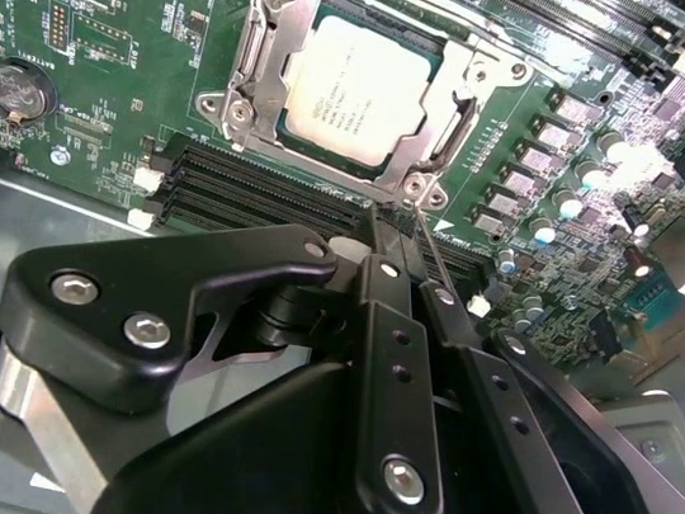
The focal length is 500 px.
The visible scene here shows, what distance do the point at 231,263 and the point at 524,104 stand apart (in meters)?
0.13

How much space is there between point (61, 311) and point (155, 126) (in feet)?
0.46

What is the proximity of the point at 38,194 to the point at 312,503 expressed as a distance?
20.0cm

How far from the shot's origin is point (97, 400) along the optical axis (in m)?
0.07

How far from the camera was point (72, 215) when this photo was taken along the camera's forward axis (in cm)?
21.0

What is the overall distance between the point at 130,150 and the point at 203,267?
0.429 feet

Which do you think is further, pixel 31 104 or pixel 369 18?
pixel 31 104

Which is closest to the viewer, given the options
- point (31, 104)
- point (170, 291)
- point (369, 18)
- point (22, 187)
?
point (170, 291)

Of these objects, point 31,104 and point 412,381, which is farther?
point 31,104

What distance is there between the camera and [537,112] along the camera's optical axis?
17.6 centimetres

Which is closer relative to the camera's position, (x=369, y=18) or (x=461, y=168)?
(x=369, y=18)

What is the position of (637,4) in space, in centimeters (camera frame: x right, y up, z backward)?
(8.9, 7.6, -15.0)

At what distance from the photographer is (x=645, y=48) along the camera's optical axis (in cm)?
15.6

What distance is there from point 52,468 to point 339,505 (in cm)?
4.2

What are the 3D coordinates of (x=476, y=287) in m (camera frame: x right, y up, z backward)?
(0.057, -0.013, -0.213)

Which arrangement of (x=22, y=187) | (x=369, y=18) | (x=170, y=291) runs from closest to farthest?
(x=170, y=291) < (x=369, y=18) < (x=22, y=187)

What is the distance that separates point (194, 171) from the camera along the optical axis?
0.20 meters

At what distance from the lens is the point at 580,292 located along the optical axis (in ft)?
0.74

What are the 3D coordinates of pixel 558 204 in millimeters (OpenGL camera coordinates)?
(83, 20, -191)

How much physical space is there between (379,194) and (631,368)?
0.444 ft

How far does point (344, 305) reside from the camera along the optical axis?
4.54 inches

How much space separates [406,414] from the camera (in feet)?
0.25

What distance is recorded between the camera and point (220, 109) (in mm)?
186
